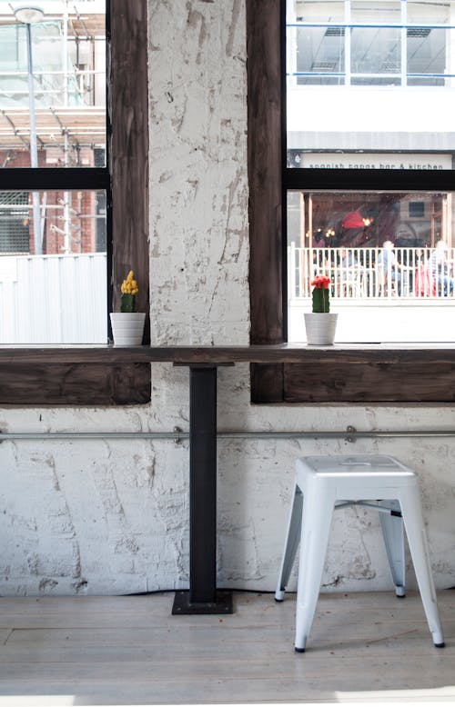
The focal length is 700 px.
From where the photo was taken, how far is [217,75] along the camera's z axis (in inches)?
108

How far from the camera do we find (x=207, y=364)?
8.33ft

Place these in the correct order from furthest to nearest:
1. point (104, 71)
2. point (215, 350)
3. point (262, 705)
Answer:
point (104, 71) → point (215, 350) → point (262, 705)

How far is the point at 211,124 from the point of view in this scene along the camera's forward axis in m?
2.75

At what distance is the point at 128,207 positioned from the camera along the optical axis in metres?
2.83

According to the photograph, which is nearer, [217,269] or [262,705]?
[262,705]

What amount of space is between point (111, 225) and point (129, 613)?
1519 mm

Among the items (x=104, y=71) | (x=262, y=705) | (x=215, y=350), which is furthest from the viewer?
(x=104, y=71)

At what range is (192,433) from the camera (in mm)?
2641

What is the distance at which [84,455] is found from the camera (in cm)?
280

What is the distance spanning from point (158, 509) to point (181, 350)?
73 centimetres

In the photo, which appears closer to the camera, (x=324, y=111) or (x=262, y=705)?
(x=262, y=705)

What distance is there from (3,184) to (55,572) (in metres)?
1.59

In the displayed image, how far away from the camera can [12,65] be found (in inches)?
115

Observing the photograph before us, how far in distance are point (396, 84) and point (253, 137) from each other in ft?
2.20

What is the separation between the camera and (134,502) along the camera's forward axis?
2.80 meters

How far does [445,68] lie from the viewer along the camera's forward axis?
117 inches

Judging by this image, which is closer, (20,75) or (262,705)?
(262,705)

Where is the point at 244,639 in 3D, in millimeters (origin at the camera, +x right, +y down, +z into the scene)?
(57, 971, 2389)

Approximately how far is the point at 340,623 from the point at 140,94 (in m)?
2.16

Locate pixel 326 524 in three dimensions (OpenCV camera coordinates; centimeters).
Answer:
(32, 55, 226)

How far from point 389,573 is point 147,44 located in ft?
7.57

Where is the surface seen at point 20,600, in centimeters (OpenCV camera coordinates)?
(-81, 96, 275)
